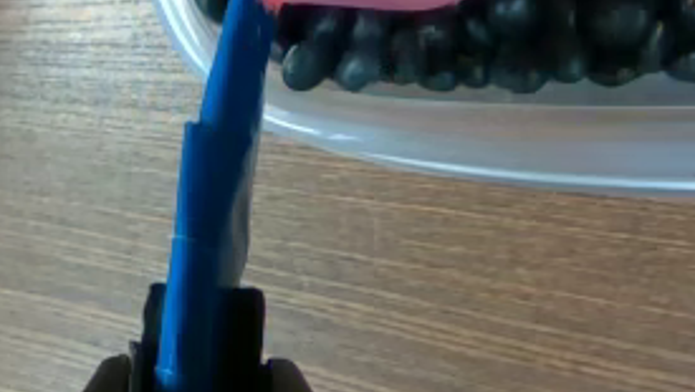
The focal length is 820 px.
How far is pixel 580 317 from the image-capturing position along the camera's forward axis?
0.686 feet

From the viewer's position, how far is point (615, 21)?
0.148 metres

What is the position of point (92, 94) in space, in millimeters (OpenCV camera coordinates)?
(-78, -30, 241)

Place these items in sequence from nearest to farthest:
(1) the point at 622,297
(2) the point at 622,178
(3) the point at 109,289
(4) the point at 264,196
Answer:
(2) the point at 622,178, (1) the point at 622,297, (4) the point at 264,196, (3) the point at 109,289

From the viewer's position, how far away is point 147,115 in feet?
0.775

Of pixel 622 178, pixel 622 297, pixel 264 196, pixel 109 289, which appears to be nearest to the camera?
pixel 622 178

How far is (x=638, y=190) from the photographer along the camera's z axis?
13.6cm

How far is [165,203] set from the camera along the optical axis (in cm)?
23.9

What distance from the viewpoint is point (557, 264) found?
0.208 meters

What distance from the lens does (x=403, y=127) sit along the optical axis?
142mm

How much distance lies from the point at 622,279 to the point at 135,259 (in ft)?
0.437

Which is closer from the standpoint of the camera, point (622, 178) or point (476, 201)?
point (622, 178)

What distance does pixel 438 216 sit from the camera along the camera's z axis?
21.5 cm

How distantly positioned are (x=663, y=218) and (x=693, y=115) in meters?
0.074

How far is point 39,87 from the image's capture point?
24.7cm

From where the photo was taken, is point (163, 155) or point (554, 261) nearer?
point (554, 261)

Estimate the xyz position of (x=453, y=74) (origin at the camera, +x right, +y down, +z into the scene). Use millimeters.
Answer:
(19, -22, 152)

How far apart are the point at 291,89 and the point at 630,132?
2.15 inches

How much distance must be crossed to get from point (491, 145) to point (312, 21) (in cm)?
3.8

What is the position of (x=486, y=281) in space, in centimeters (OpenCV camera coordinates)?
(3.3, 2.1, 21.5)

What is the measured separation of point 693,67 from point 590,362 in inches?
3.39
